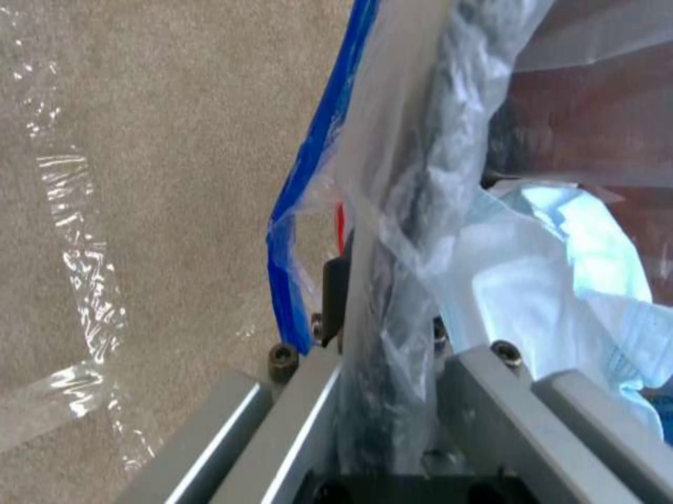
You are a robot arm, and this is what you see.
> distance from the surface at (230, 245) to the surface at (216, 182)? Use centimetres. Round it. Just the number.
6
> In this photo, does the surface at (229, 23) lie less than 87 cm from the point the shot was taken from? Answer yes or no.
Yes.
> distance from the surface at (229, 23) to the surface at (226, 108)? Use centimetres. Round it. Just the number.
8
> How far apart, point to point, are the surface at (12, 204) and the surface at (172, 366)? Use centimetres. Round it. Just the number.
21
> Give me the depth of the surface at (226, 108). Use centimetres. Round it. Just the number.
42
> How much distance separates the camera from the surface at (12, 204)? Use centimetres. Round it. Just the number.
36
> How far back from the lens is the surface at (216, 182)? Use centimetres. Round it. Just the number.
42
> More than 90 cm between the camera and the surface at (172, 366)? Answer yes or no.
No.
